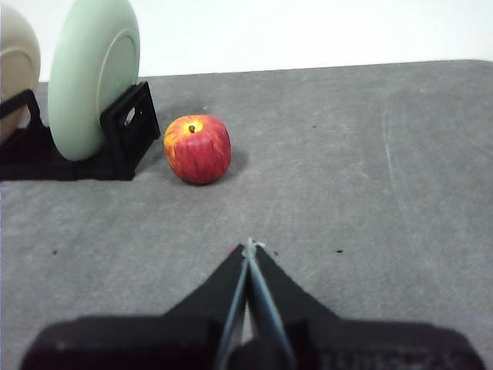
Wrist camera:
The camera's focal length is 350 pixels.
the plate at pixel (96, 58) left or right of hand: left
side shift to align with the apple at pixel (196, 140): left: 56 millimeters
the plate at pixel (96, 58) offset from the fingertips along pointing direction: 232 millimeters
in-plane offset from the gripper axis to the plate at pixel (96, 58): left: 145 millimeters; up: 64 millimeters
